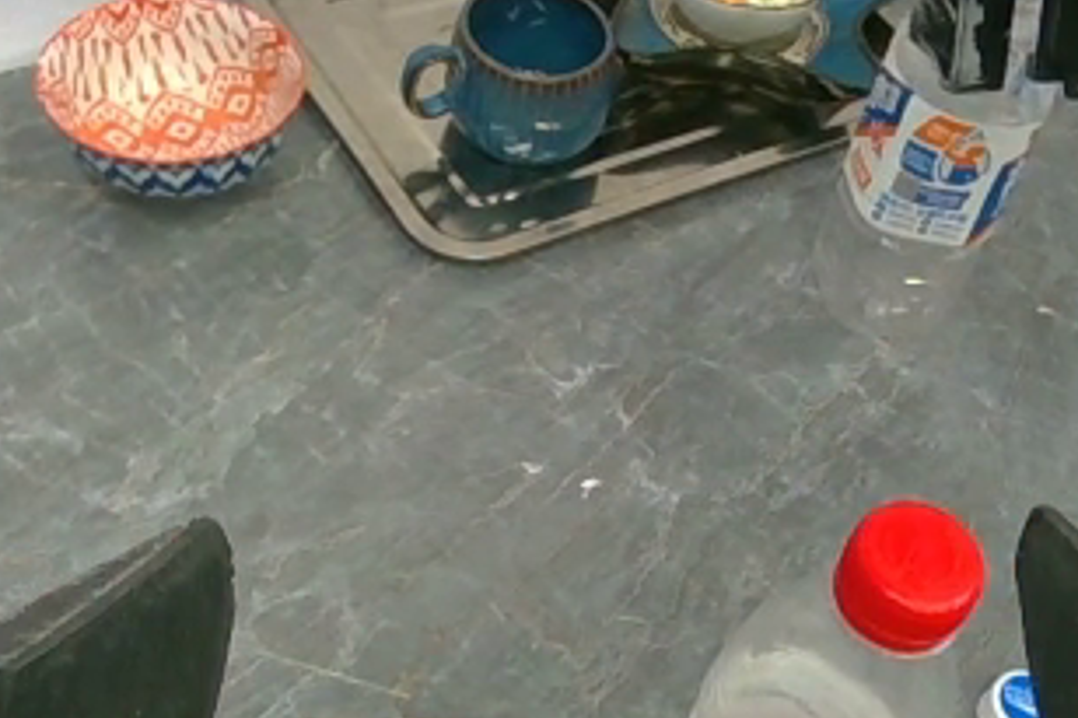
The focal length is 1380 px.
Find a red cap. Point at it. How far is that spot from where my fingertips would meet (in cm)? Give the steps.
Where the fingertips would meet: at (625, 551), depth ~ 14.9 cm
Red cap: at (911, 569), depth ~ 30.4 cm
Forward = object depth - fingertip depth = 30.4 - 14.9 = 15.5 cm
Right of the fingertips ~ 6.2 cm
Down from the fingertips ~ 2.3 cm
Straight-line distance = sqrt(forward**2 + right**2 + down**2) = sqrt(15.5**2 + 6.2**2 + 2.3**2) = 16.9 cm
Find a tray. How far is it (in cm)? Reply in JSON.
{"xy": [701, 120], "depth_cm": 74.1}
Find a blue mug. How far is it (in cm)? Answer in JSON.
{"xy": [530, 92], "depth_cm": 65.0}
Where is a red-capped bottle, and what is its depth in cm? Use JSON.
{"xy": [824, 709], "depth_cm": 33.4}
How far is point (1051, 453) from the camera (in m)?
0.639
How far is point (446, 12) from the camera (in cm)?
76.6
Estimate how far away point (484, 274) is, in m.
0.647
